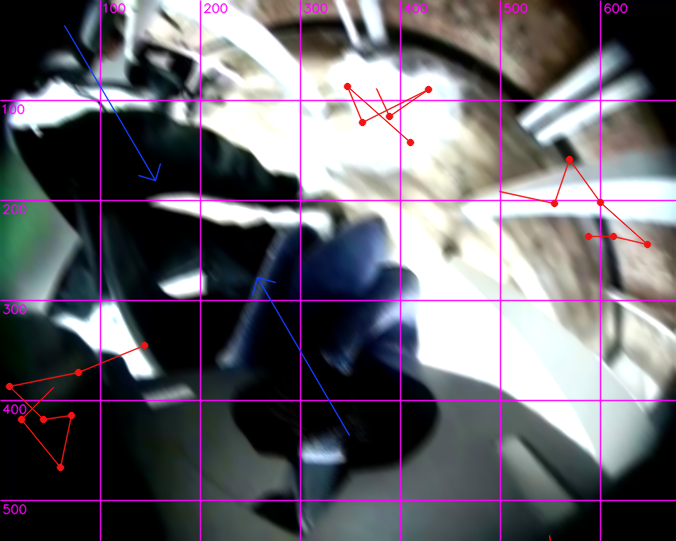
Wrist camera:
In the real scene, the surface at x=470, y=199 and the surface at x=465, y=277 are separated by 0.295m, point to point.
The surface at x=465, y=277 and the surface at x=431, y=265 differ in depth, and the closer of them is the surface at x=465, y=277.
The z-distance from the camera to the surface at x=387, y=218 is 0.594m.
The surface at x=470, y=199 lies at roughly 0.440m from the camera.
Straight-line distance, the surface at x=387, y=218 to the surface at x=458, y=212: 0.277m.
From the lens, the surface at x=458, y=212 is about 0.500m away.
